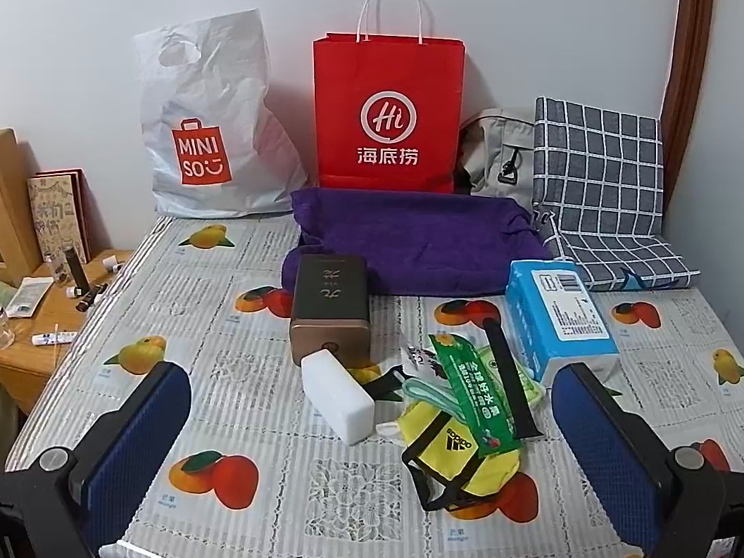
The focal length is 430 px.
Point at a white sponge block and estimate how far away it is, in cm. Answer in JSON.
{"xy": [338, 391], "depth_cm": 35.9}
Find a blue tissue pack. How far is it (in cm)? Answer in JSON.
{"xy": [559, 317], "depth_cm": 43.2}
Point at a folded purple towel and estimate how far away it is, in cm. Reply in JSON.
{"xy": [415, 240], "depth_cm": 64.5}
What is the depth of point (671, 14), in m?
0.64
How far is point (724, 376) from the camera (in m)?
0.41
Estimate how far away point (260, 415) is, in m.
0.39
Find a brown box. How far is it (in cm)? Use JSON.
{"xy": [331, 310], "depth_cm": 42.7}
